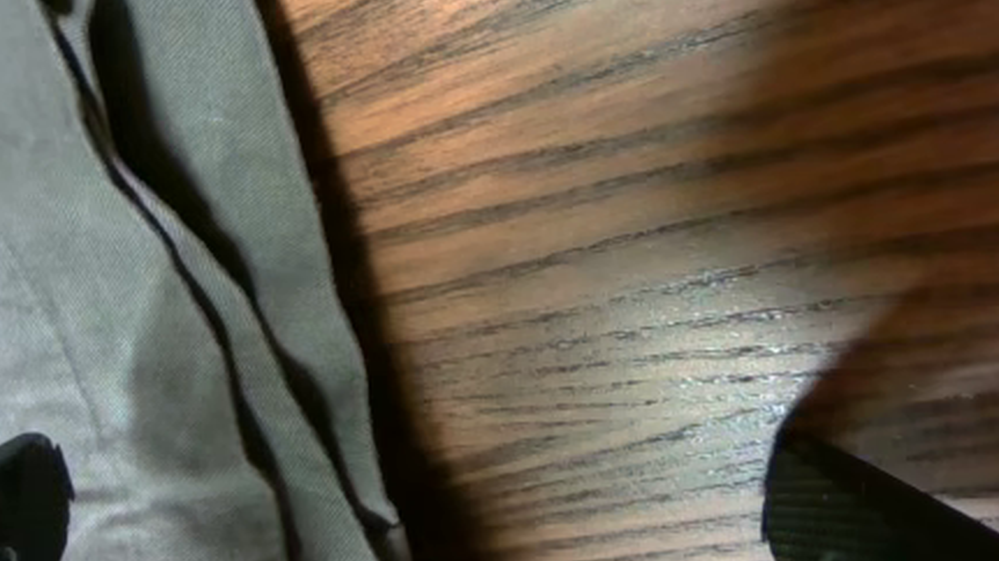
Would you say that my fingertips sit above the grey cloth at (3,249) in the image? No.
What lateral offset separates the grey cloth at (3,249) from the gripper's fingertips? Probably 7 centimeters left.
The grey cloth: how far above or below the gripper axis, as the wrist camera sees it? About 1 centimeter up.
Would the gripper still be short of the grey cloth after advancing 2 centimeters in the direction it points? yes
